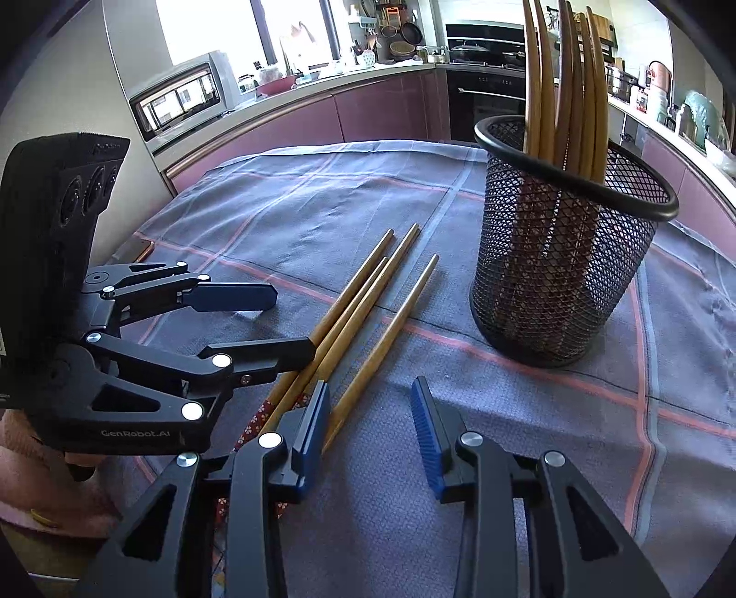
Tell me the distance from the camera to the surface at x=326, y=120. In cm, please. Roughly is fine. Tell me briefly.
Roughly 87 cm.
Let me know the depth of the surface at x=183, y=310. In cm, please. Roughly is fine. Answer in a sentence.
It's about 19 cm away.
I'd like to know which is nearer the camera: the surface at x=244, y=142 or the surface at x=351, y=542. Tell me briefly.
Should be the surface at x=351, y=542.
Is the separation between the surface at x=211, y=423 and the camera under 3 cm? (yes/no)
No
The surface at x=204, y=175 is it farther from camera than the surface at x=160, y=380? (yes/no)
Yes
